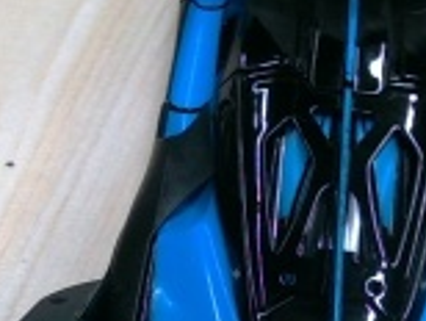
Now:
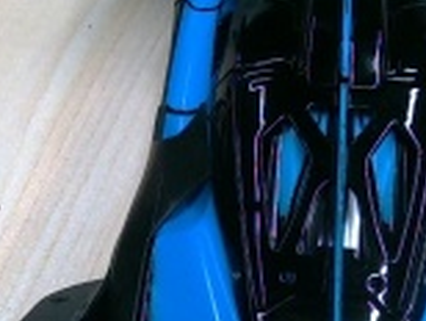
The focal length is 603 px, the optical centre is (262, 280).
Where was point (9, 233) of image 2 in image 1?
[23, 189]
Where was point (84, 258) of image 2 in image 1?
[96, 213]
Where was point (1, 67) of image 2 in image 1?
[12, 31]
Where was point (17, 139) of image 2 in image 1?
[29, 100]
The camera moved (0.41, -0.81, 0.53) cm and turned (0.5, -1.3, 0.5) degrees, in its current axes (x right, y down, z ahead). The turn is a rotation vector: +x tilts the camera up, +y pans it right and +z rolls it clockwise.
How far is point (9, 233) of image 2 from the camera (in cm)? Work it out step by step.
Same point in image 1: (23, 189)
Lens distortion: small
With the camera's turn undone = (23, 189) rotated by (-0.5, 1.3, -0.5) degrees = (38, 197)
Shift in y = 197 - 233 = -36 px
Pixels from centre = 197 - 280 = -83 px
Depth = (focal length × move down - pixels from centre × move ahead) / shift = (603 × (-0.81) - (-83) × 0.53) / (-36) = (-488.43 - (-43.99)) / (-36) = -444.44 / (-36) = 12.3 cm
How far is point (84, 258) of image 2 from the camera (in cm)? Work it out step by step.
Same point in image 1: (96, 213)
Lens distortion: small
With the camera's turn undone = (96, 213) rotated by (-0.5, 1.3, -0.5) degrees = (110, 220)
Shift in y = 220 - 258 = -38 px
Pixels from centre = 220 - 280 = -60 px
Depth = (focal length × move down - pixels from centre × move ahead) / shift = (603 × (-0.81) - (-60) × 0.53) / (-38) = (-488.43 - (-31.8)) / (-38) = -456.63 / (-38) = 12.0 cm
